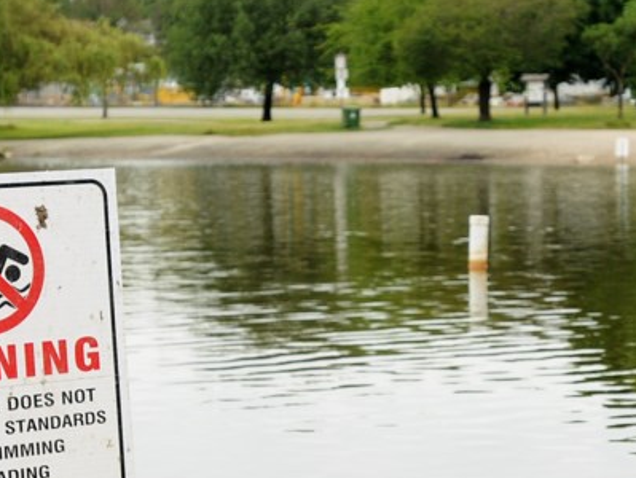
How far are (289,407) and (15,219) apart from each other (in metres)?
7.86

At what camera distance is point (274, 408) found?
14565mm

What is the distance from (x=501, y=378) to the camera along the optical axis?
16067 millimetres

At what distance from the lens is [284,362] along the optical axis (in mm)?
17353

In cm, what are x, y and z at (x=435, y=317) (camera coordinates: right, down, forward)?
(120, 81, 2093)

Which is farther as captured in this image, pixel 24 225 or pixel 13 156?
pixel 13 156

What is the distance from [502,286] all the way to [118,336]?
58.1 feet

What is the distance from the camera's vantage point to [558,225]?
3624 centimetres

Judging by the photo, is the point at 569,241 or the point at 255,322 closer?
the point at 255,322

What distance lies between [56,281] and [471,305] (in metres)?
15.4

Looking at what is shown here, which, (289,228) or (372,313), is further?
(289,228)

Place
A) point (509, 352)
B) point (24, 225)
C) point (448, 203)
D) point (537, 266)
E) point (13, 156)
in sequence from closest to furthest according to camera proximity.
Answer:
point (24, 225)
point (509, 352)
point (537, 266)
point (448, 203)
point (13, 156)

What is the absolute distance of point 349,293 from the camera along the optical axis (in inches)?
941

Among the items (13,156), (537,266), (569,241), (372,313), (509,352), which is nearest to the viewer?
(509,352)

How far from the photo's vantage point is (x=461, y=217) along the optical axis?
3876 cm

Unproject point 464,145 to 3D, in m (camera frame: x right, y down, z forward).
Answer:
(5.41, -3.44, 75.86)

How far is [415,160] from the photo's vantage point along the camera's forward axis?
73.7m

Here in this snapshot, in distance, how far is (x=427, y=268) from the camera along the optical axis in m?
27.3

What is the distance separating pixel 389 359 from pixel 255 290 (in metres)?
7.22

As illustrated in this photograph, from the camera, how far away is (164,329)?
20201 mm

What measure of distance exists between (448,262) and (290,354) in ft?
34.6

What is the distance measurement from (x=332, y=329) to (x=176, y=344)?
1.94 metres

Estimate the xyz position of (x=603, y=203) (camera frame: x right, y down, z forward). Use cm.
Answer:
(609, -76, 4377)
